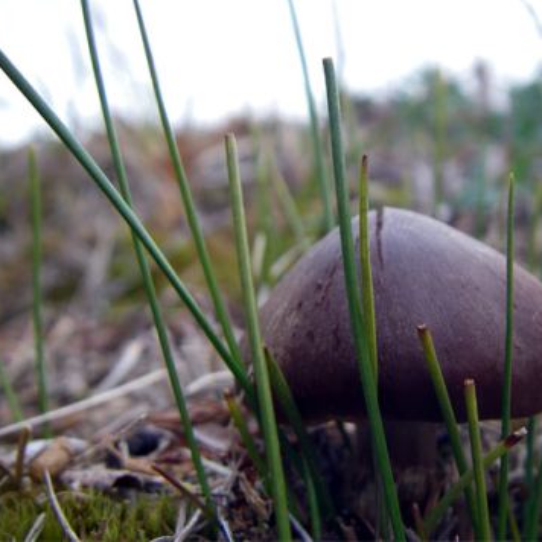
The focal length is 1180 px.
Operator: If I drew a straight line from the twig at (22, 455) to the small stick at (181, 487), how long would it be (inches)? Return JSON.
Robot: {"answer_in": 1.2}
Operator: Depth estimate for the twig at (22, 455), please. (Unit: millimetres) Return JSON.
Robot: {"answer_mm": 157}
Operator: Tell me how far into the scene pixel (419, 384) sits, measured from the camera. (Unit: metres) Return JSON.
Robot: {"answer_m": 0.137}
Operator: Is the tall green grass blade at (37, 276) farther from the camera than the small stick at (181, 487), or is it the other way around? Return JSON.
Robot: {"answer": "tall green grass blade"}
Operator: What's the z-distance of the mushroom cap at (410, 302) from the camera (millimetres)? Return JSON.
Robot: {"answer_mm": 142}
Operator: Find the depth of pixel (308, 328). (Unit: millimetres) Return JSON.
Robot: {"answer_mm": 143}
